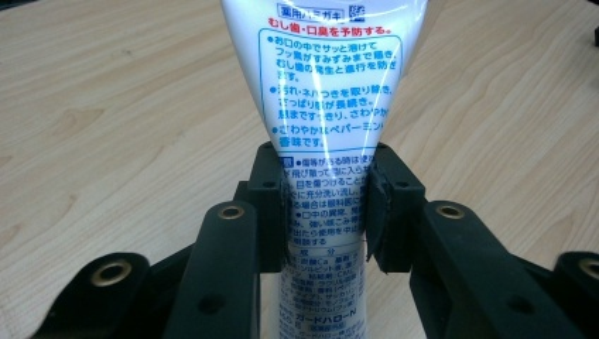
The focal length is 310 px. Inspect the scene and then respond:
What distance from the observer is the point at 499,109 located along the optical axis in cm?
27.6

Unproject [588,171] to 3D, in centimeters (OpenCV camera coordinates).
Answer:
(23.3, 0.1, 24.6)

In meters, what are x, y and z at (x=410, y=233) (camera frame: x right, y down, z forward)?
(0.030, 0.017, 0.083)

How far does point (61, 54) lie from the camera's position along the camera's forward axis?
0.27m

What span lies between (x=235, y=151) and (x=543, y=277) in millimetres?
196

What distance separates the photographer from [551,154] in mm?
252

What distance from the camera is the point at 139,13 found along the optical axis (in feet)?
1.03

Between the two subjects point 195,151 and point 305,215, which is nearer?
point 305,215

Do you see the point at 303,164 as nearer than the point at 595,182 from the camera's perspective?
Yes

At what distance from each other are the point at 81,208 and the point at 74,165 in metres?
0.04

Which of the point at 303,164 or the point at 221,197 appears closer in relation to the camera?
the point at 303,164

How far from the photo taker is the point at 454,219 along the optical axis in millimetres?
73

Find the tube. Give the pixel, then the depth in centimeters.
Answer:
(329, 85), 8.7 centimeters

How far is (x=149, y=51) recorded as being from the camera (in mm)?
284

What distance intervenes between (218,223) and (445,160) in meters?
0.22

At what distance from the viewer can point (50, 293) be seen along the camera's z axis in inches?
6.66

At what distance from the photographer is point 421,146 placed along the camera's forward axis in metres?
0.25

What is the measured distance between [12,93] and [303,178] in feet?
0.93
